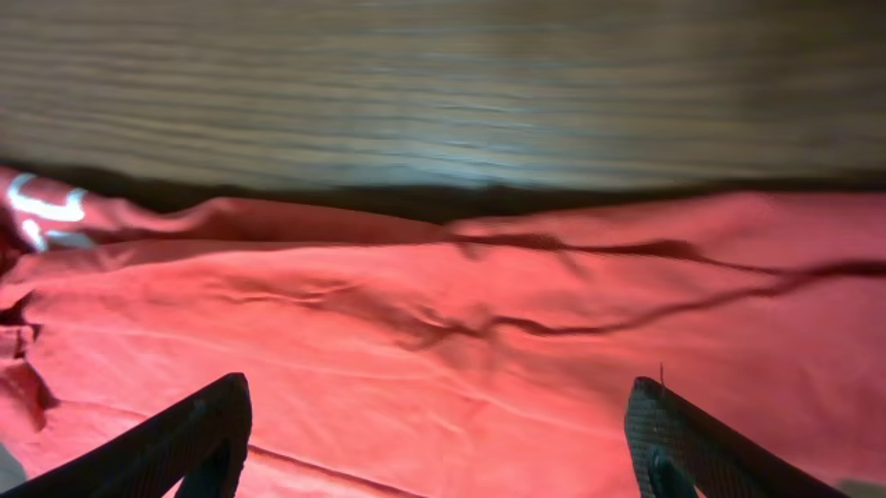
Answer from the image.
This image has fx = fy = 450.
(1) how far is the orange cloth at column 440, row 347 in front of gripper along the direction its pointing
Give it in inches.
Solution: 3.0
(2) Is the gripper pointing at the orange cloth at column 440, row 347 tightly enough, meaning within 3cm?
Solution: No.
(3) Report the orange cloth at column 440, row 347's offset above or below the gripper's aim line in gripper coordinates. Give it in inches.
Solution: down by 1.6
